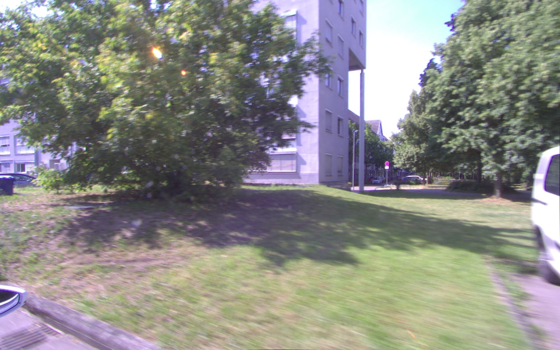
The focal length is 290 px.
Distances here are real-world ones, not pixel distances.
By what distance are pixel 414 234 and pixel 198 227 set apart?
4.52 metres

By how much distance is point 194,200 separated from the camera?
7397mm

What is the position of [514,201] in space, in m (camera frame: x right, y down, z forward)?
(13.62, 1.16, 16.67)

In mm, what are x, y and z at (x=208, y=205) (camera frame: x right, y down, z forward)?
(-1828, 619, 7344)

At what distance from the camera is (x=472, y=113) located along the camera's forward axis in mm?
14847

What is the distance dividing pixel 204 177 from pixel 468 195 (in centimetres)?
2059

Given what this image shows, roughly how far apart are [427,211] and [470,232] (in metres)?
4.35

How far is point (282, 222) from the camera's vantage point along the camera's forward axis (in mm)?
6337

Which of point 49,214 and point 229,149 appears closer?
point 49,214

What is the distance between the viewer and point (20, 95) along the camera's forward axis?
633cm

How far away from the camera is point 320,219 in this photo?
6900 mm

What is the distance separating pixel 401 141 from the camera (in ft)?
124

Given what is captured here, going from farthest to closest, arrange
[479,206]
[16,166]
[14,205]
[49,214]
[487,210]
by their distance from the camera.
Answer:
[16,166] > [479,206] > [487,210] > [14,205] > [49,214]

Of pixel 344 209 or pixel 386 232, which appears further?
pixel 344 209

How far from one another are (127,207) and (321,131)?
14922 mm

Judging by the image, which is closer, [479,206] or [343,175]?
[479,206]

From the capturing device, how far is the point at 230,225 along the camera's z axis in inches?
231

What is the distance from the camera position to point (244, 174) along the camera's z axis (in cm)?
695

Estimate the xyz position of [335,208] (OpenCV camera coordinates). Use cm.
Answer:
(161, 79, 840)

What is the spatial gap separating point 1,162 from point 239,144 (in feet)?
145

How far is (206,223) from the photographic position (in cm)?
594

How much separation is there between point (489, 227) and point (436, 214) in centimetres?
233

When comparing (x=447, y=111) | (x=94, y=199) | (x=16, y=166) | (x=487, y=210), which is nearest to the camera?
(x=94, y=199)
